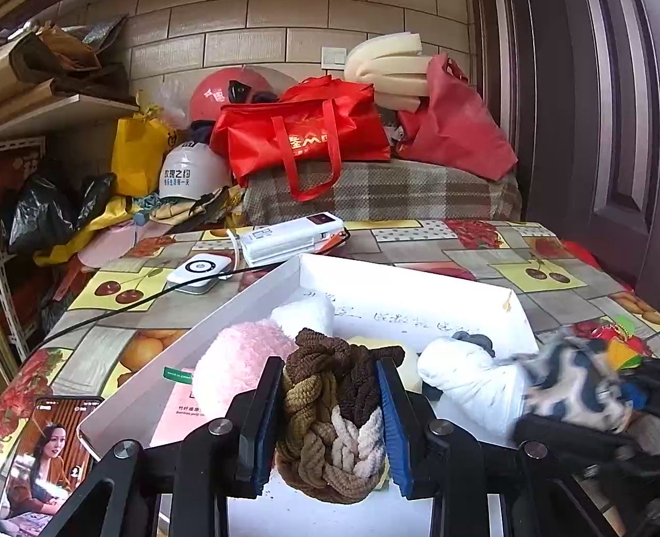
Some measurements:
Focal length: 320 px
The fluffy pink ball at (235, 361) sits 0.15 m from the camera.
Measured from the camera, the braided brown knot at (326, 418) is 0.09 m away.
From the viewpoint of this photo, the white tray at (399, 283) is 0.33 m away.
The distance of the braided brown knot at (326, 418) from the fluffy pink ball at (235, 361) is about 0.07 m.
